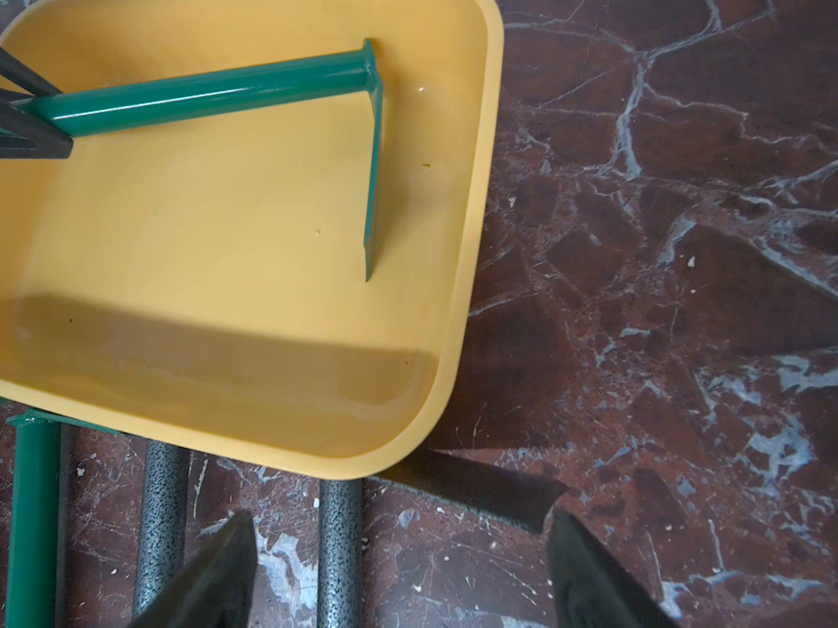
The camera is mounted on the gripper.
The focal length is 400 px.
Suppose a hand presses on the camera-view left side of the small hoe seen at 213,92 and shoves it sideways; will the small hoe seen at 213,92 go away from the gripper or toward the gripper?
toward the gripper
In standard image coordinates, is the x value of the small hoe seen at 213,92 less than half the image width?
yes
